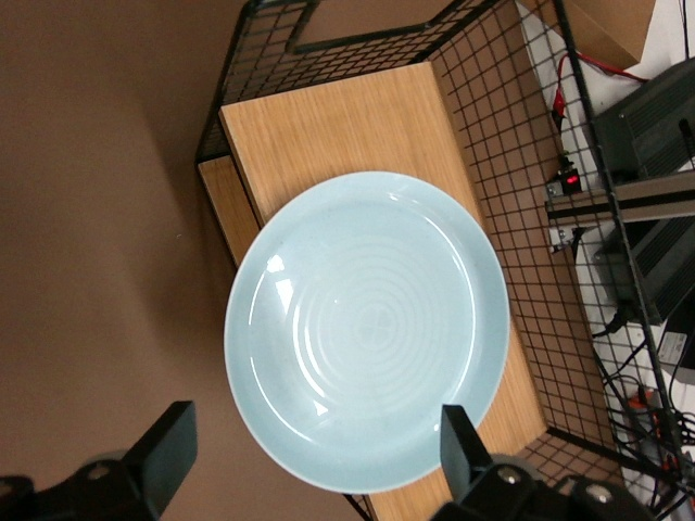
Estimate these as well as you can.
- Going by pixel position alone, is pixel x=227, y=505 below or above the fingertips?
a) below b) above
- a
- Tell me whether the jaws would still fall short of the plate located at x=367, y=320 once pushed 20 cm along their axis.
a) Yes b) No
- b
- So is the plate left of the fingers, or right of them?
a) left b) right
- b
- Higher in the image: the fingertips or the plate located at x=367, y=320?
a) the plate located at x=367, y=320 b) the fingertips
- a
